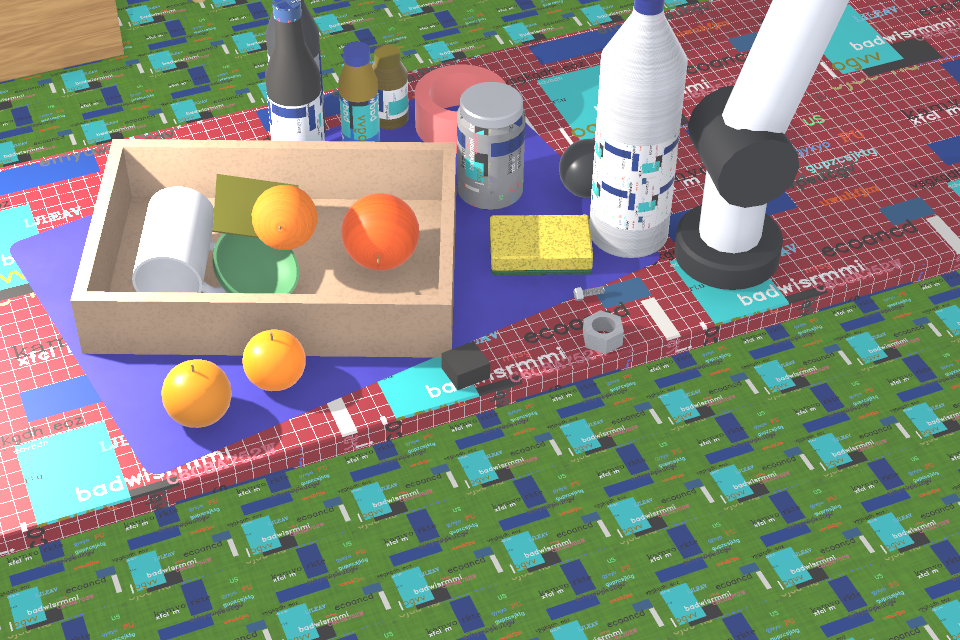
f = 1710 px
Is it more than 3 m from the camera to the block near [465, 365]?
nope
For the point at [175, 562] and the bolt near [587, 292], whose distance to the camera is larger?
It's the point at [175, 562].
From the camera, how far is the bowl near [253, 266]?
Estimated at 1.82 m.
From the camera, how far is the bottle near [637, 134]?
The camera is 1.75 m from the bottle near [637, 134].
